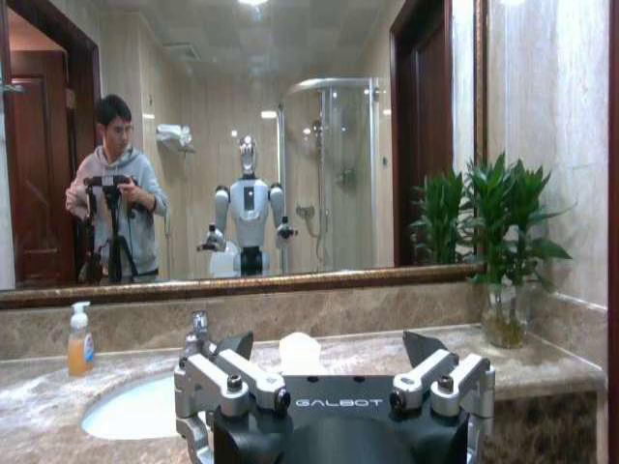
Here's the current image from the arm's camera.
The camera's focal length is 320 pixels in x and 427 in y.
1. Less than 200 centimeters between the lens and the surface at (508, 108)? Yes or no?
Yes.
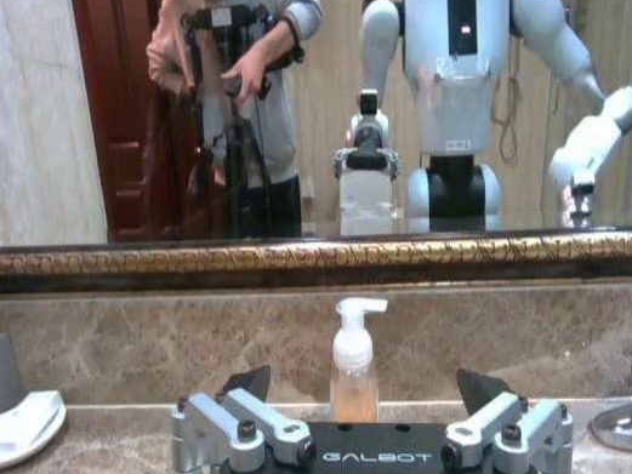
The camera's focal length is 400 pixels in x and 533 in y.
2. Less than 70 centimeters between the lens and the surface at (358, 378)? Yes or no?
Yes.
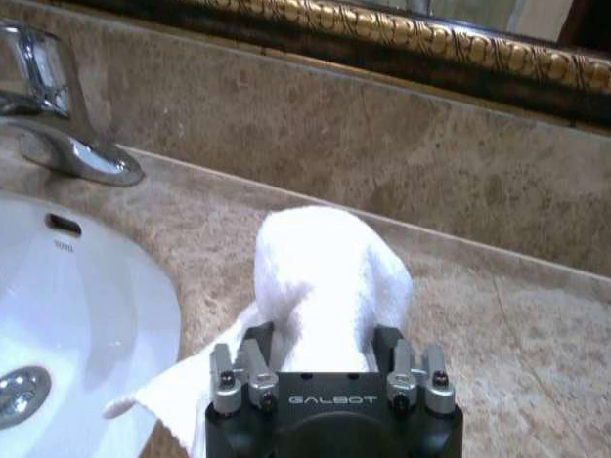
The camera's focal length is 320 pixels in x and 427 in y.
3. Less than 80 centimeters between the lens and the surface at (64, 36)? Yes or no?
Yes.
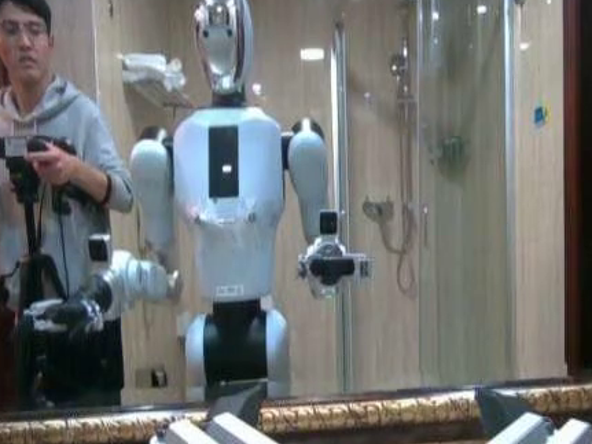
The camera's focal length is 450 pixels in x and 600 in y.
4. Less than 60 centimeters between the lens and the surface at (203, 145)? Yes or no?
No.
